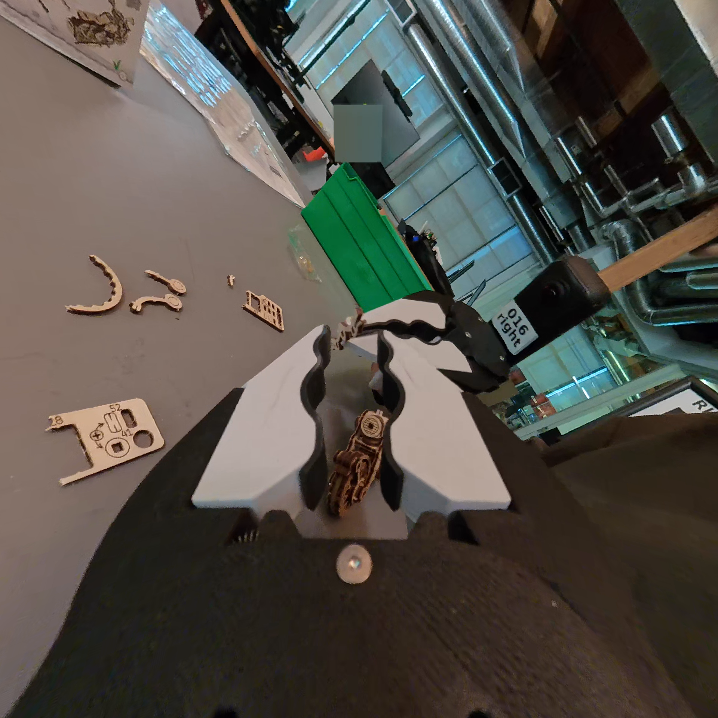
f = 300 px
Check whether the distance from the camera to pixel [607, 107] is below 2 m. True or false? false
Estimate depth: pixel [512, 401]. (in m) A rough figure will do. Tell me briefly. The estimated depth of pixel [512, 401] from the camera is 4.90 m.
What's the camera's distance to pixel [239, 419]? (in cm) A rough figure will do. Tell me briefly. Pixel [239, 419] has a depth from the camera of 8 cm.
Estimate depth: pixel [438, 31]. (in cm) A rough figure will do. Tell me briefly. Relative to the camera, pixel [438, 31] sits at a depth of 440 cm.
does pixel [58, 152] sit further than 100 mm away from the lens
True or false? true
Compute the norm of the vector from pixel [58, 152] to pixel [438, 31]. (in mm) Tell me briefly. The Euclidean distance from pixel [58, 152] to pixel [438, 31] measures 6451 mm.
